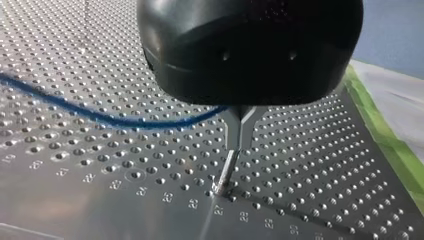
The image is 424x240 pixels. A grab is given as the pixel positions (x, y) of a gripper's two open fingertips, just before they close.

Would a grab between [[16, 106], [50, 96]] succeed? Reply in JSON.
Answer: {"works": true}

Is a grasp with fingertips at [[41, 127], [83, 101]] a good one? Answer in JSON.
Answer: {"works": false, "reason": "misses"}

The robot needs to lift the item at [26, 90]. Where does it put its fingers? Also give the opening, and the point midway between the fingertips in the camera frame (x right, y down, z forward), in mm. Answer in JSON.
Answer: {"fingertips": [[7, 113], [54, 90]], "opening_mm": 57, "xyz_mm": [-170, -26, 283]}

